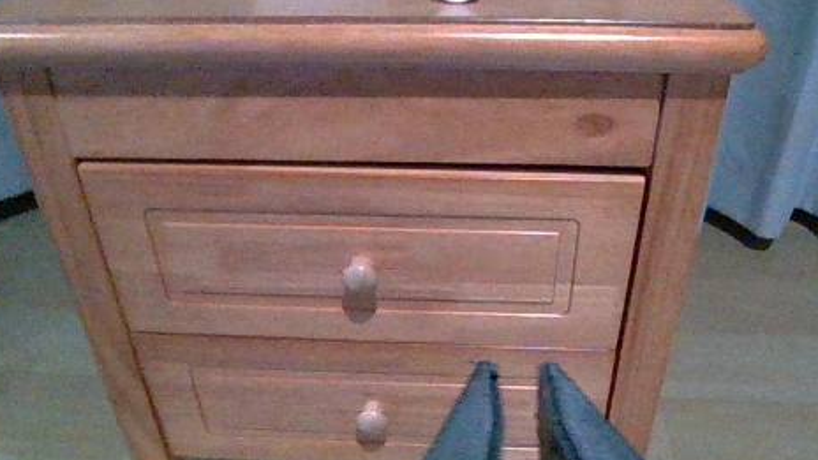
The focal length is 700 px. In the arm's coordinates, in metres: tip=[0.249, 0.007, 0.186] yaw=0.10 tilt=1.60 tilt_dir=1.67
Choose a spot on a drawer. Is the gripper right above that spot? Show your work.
Drawer: pixel (358, 254)
Going straight down, the gripper lands: below the image
Error right in the image: about -0.081 m
Error up in the image: about 0.342 m
Image right, in the arm's axes = (cos(yaw), sin(yaw)) = (cos(0.10), sin(0.10)) = (0.995, 0.100)
Image up, in the arm's axes = (-sin(yaw), cos(yaw)) = (-0.100, 0.995)
Move = error right * image right + error up * image up = -0.081 * (0.995, 0.100) + 0.342 * (-0.100, 0.995) = (-0.115, 0.332) m
New position = tip + move = (0.249, 0.007) + (-0.115, 0.332) = (0.134, 0.339) m
Length of the move = sqrt((-0.115)^2 + 0.332^2) = 0.351 m
Lined up (within 0.02 m)? 0.351 >= 0.02, so no
